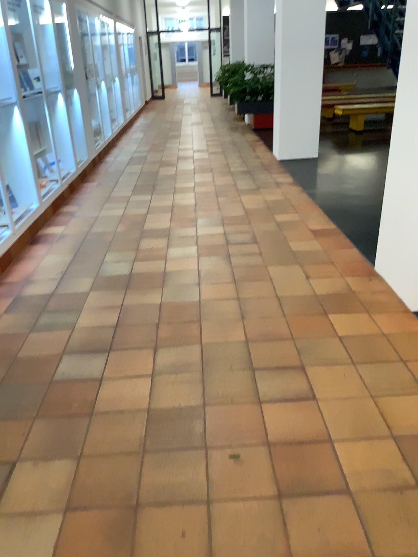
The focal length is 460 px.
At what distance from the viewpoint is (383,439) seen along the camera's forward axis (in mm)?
1861

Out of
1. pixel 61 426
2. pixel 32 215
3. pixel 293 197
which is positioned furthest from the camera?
pixel 293 197

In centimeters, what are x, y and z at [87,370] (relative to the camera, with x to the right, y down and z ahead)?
(-62, 50, 239)

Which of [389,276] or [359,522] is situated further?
[389,276]

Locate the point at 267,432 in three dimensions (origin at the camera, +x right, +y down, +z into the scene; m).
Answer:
(0.25, 0.66, 1.91)

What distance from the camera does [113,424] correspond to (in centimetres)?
201

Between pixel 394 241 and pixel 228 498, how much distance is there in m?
1.90

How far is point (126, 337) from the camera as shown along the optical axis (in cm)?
265

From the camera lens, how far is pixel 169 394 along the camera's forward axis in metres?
2.17

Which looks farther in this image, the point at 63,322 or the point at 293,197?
the point at 293,197

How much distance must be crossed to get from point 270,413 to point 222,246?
1.98 metres

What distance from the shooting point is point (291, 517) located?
1.55 meters

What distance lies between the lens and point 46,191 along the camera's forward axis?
4.89 m

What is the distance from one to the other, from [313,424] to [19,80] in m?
4.20

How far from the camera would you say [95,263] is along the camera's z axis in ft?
12.0

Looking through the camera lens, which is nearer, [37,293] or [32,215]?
[37,293]

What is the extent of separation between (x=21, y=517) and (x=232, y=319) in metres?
1.50

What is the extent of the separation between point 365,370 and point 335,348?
0.22 m

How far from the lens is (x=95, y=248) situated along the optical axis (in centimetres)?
393

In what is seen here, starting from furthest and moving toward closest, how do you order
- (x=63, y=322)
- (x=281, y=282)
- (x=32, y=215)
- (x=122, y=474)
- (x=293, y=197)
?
(x=293, y=197) > (x=32, y=215) > (x=281, y=282) > (x=63, y=322) > (x=122, y=474)

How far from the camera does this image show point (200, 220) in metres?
4.37

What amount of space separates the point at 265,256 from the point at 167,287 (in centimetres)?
85

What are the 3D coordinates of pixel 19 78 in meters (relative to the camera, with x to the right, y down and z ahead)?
(-1.81, -1.87, 4.47)
